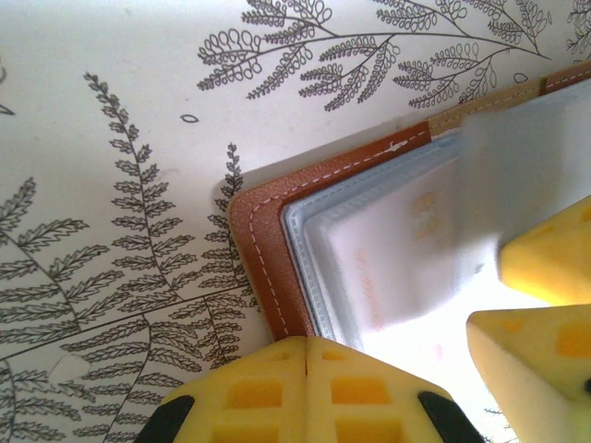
Question: Now determine: the spot at pixel (123, 65) or the spot at pixel (447, 307), which is farther from the camera?
(A) the spot at pixel (123, 65) (B) the spot at pixel (447, 307)
Answer: (B)

Question: Taking 20 centimetres as the threshold, is the spot at pixel (198, 315) beyond it from the camera?
(A) Yes (B) No
Answer: (B)

Question: In this image, which is closer: the spot at pixel (387, 171) or the spot at pixel (186, 78)?
(A) the spot at pixel (186, 78) (B) the spot at pixel (387, 171)
Answer: (A)

Question: Can you tell how far the spot at pixel (81, 248) is from the camera?
(A) 2 centimetres (B) 4 centimetres (C) 1 centimetre (D) 7 centimetres
Answer: (D)

Question: How far is it from the spot at pixel (186, 78) over to the spot at pixel (456, 165)?
(A) 7 centimetres (B) 14 centimetres
Answer: (A)

